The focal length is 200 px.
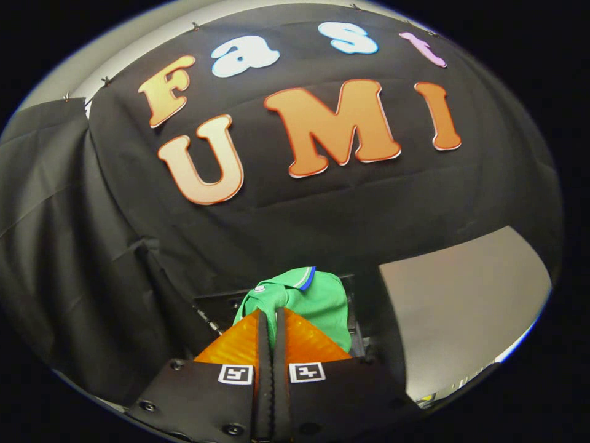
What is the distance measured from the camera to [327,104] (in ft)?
1.55

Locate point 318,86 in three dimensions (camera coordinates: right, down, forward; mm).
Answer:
(84, -455, 447)

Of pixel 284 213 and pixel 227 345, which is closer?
pixel 227 345

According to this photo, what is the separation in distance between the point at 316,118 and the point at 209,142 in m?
0.34

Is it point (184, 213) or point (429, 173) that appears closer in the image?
point (429, 173)

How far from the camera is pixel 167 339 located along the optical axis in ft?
1.90

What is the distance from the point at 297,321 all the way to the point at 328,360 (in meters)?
0.04

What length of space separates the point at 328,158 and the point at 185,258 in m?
0.74

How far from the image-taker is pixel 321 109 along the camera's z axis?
18.94 inches

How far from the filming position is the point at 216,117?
0.50 metres

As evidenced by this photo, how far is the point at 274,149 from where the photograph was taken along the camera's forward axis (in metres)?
0.55

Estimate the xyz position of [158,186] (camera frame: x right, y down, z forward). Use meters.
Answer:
(-0.523, -0.163, 0.626)

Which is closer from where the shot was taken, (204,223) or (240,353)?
(240,353)

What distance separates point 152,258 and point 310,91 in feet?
2.98

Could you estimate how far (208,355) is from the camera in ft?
0.22

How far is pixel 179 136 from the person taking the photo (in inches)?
20.75

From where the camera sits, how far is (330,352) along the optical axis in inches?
3.08
